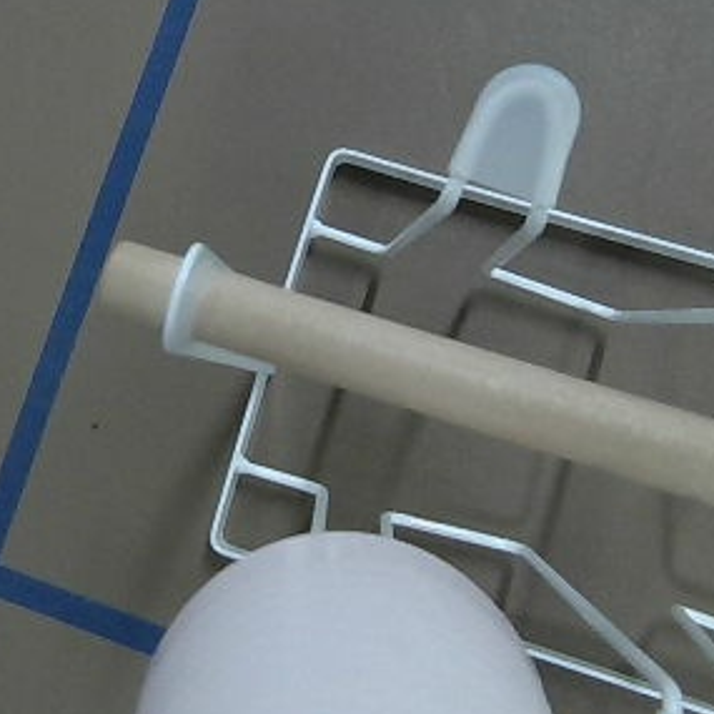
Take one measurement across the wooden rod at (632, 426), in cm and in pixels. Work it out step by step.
Actual size ≈ 1.3 cm
Edge pixels: (619, 471), (641, 400)
Apparent size = sqrt((641 - 619)^2 + (471 - 400)^2) = 74 px
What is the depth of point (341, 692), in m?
0.147
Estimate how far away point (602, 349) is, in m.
0.359
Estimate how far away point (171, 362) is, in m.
0.376
